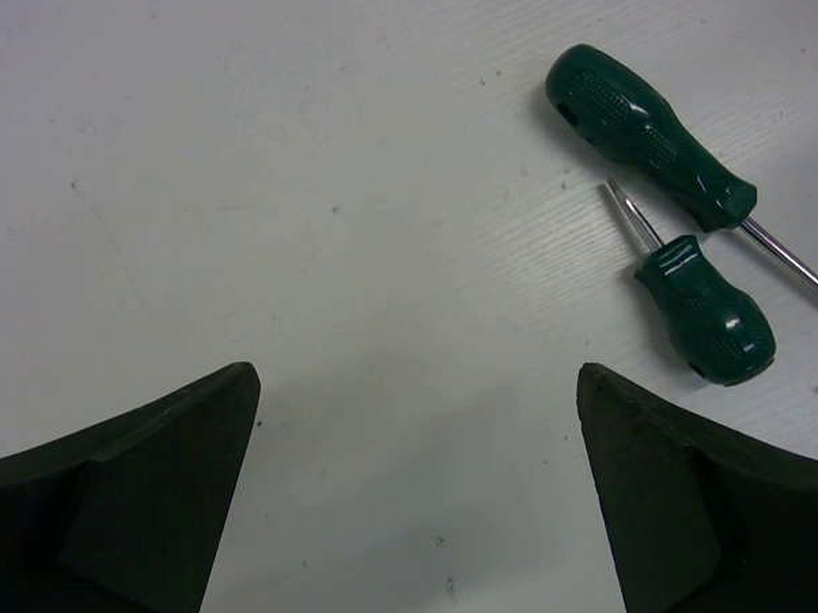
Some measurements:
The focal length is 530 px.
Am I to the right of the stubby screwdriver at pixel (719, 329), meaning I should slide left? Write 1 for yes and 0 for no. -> 0
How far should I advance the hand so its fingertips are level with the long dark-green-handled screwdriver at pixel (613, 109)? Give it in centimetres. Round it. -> 11 cm more.
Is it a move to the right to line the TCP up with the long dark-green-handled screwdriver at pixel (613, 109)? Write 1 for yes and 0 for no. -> 1
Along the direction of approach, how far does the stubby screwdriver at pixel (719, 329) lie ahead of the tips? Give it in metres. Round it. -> The stubby screwdriver at pixel (719, 329): 0.04 m.
